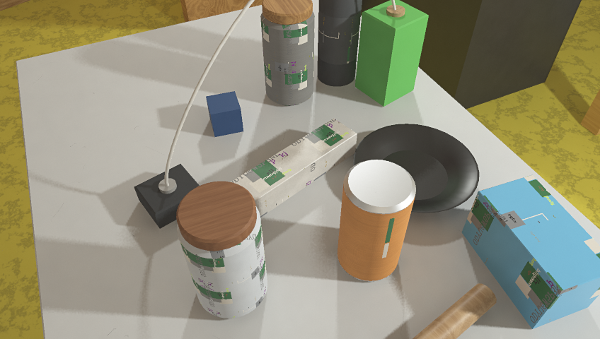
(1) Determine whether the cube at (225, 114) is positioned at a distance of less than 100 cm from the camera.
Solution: yes
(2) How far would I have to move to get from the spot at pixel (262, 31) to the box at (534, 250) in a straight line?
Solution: about 41.8 cm
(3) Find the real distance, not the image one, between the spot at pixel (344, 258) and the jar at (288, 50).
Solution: about 29.1 cm
